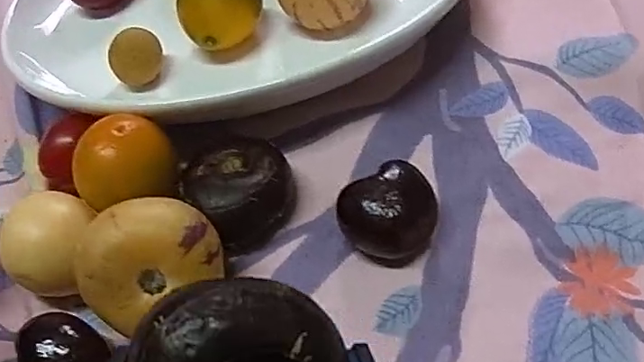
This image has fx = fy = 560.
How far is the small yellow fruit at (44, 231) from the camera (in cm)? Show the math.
Real size ≈ 3.5 cm
Edge pixels: (31, 292), (54, 192)
Apparent size = √((54 − 31)² + (292 − 192)²) = 103 px
Distance from the camera = focal length × real size ÷ apparent size = 560 × 3.5 ÷ 103 = 19.0 cm
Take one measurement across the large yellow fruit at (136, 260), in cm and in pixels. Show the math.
Real size ≈ 4.5 cm
Edge pixels: (81, 295), (205, 217)
Apparent size = √((205 − 81)² + (295 − 217)²) = 146 px
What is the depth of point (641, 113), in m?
0.18
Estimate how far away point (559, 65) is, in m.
0.20
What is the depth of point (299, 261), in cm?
18.4
